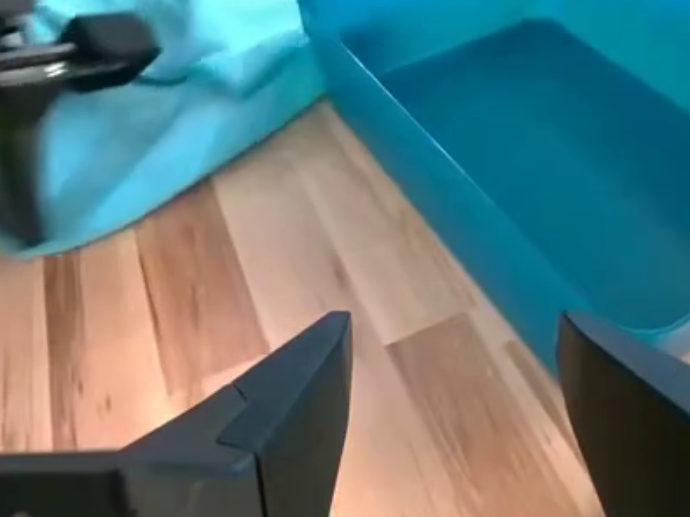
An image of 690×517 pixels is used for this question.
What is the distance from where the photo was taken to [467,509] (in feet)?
0.636

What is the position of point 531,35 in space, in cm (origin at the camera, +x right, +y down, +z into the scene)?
(12.6, -15.0, 36.1)

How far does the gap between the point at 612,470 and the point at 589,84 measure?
300 mm

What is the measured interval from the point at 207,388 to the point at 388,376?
0.073 m

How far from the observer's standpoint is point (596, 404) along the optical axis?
85mm

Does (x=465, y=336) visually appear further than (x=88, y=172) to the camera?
No

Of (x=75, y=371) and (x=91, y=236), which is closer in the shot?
(x=75, y=371)

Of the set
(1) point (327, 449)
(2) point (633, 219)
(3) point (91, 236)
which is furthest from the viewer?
(3) point (91, 236)

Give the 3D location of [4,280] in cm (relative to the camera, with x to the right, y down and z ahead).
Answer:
(-16.1, 1.0, 28.8)

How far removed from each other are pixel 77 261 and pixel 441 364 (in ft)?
0.603

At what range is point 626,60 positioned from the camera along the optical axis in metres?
0.327

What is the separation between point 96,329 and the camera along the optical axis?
0.862ft

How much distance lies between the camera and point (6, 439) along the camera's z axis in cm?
23.6

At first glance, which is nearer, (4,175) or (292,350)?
(292,350)

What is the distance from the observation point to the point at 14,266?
0.960 ft

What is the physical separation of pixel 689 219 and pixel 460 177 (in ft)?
0.445

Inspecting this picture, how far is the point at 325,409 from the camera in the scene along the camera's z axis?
85 mm

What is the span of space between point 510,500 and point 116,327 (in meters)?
0.180

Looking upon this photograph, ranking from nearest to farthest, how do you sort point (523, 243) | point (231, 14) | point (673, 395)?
point (673, 395), point (523, 243), point (231, 14)

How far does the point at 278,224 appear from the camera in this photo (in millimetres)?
287

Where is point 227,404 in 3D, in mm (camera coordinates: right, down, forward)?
(-14, 17, 70)

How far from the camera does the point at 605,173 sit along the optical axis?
280 mm

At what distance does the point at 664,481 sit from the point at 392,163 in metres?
0.223
